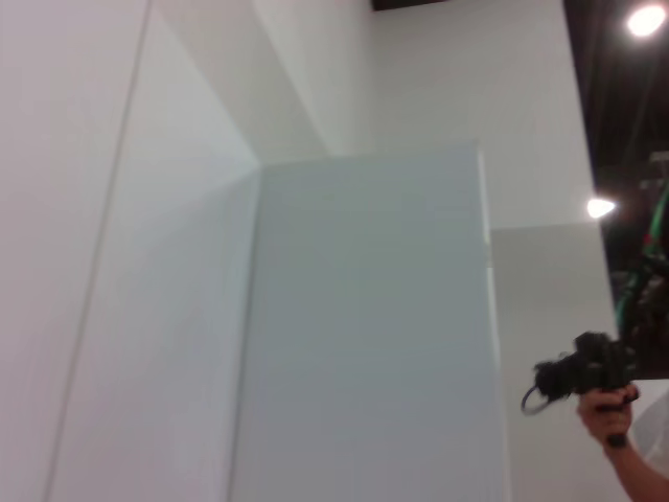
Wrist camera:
Which of these two is further from the camera: point (504, 59), point (576, 228)? Format: JSON
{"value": "point (504, 59)"}
What's the length of the vector from point (217, 365) to point (353, 46)? Answer in m. Format: JSON
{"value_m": 1.67}
How far is point (624, 156) from me, looking through this camera? Answer in m. Format: JSON
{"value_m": 4.90}
From the camera's point of view, which is nearer: point (431, 74) or point (217, 365)? Format: JSON
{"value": "point (217, 365)"}
What's the z-distance of point (353, 46) from the camera? Answer in m. Format: JSON
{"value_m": 2.30}
Tell me how far into the scene point (536, 66) sits, measured from the camera. Answer in m. Format: JSON
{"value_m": 2.53}
Give the 3D distance separating point (536, 66) and point (431, 74). Answer in m. Format: JSON
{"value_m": 0.41}
